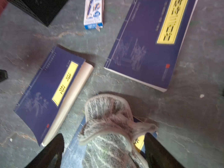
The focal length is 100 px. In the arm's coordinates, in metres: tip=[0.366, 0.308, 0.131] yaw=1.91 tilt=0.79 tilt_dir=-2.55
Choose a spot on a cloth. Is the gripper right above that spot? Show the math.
Cloth: at (109, 134)
Going straight down, the gripper lands at: (113, 131)
Gap right in the image ≈ -0.007 m
Gap up in the image ≈ -0.004 m
Image right, in the arm's axes = (cos(yaw), sin(yaw)) = (cos(1.91), sin(1.91)) = (-0.333, 0.943)
Image up, in the arm's axes = (-sin(yaw), cos(yaw)) = (-0.943, -0.333)
Move = gap right × image right + gap up × image up = -0.007 × (-0.333, 0.943) + (-0.004) × (-0.943, -0.333) = (0.006, -0.005) m
Target = tip + move = (0.366, 0.308) + (0.006, -0.005) = (0.372, 0.303) m
Distance to move = √(0.006² + (-0.005)²) = 0.008 m
Lined up (within 0.02 m)? 0.008 < 0.02, so yes
